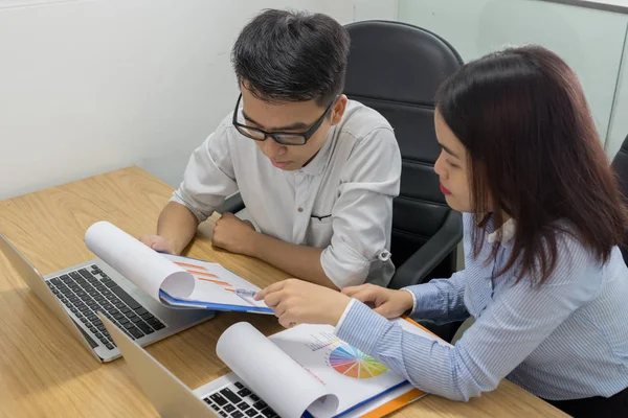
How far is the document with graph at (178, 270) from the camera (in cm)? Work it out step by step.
Edge pixels: (84, 241), (274, 313)
True span: about 33.8 cm
Span in the image = sqrt((274 - 84)^2 + (313 - 241)^2) = 203 px
Focal length: about 690 px
Depth = focal length * true span / span in the image = 690 * 33.8 / 203 = 114.9 cm
